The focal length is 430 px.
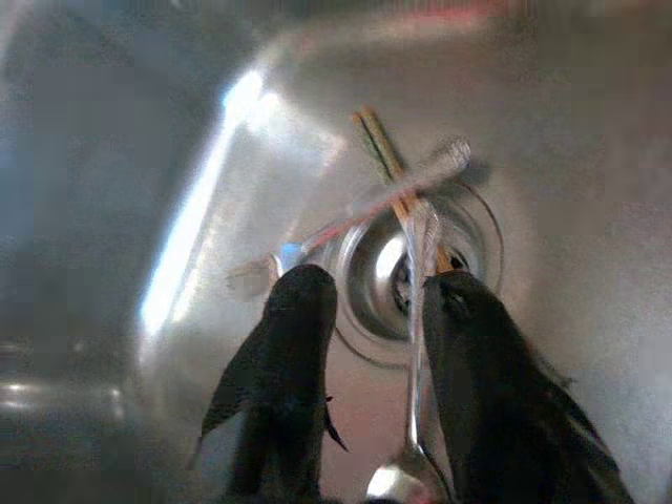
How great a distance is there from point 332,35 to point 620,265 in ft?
0.709

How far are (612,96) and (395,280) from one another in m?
0.137

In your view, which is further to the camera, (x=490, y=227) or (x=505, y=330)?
(x=490, y=227)

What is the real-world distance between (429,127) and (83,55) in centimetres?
21.0

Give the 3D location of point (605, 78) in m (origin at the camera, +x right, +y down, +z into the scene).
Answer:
(0.124, -0.082, 0.199)

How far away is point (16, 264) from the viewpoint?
25.6cm

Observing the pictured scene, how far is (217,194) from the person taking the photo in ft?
1.035

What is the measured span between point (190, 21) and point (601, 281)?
279mm

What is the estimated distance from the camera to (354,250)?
252 millimetres

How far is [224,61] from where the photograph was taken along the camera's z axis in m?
0.295

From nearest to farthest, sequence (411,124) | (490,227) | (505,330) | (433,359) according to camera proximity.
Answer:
1. (505,330)
2. (433,359)
3. (490,227)
4. (411,124)

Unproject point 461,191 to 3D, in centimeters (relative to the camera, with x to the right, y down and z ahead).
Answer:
(6.5, -3.3, 22.8)

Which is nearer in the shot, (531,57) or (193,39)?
(531,57)

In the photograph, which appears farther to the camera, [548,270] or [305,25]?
[305,25]

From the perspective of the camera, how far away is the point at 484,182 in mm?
222

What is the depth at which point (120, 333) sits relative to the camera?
0.290 meters

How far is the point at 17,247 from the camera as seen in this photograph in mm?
256

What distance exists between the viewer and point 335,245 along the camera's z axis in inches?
10.15

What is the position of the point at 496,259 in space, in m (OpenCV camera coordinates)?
(0.077, 0.003, 0.209)

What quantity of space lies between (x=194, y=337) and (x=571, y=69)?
0.895 ft

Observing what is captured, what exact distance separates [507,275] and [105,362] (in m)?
0.255

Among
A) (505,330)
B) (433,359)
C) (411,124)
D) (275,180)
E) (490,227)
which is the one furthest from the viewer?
(275,180)

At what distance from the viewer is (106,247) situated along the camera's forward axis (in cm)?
28.7
